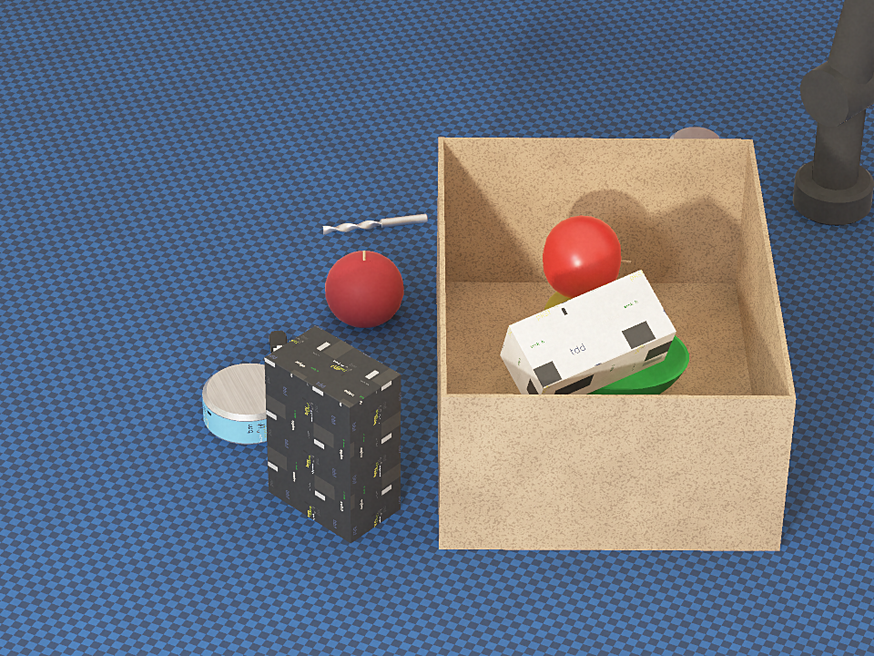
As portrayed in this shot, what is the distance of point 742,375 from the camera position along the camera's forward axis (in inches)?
108.74

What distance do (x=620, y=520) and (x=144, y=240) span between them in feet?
2.134

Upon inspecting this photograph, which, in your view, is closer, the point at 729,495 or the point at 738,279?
the point at 729,495

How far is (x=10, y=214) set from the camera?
2.968 meters

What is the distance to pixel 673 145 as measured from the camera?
278.2 cm

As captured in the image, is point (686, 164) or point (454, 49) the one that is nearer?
point (686, 164)

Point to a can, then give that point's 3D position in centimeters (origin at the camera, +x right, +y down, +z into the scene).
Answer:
(237, 404), at (-18.3, 7.0, 266.8)

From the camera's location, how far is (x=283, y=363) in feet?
8.274

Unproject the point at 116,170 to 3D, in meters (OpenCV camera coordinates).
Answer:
(-0.334, -0.163, 3.034)

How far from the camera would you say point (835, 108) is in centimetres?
288.6

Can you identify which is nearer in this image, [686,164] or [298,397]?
[298,397]

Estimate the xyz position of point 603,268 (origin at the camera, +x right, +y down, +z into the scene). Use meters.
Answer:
(0.153, -0.055, 2.692)

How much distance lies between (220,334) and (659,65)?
0.674 meters

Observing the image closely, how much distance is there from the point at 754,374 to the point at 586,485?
277 millimetres

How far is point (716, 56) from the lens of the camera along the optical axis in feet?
10.586

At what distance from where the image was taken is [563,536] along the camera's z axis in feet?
8.382

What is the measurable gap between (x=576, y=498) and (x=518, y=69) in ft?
2.621

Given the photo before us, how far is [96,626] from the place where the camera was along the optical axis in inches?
97.61
